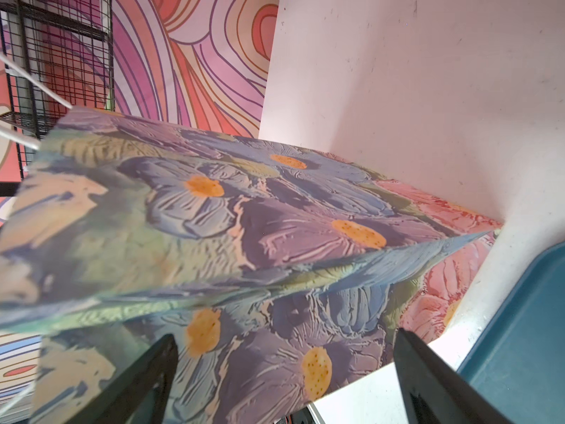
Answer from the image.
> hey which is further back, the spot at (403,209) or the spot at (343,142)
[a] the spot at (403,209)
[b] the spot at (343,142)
[b]
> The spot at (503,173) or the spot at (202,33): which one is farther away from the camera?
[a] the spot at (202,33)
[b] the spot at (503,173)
[a]
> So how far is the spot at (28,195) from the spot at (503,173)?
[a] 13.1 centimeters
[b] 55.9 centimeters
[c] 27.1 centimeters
[c]
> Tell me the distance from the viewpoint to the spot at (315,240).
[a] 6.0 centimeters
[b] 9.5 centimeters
[b]
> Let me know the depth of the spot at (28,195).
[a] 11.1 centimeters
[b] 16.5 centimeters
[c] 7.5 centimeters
[c]
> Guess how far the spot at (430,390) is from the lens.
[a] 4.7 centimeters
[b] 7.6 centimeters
[b]
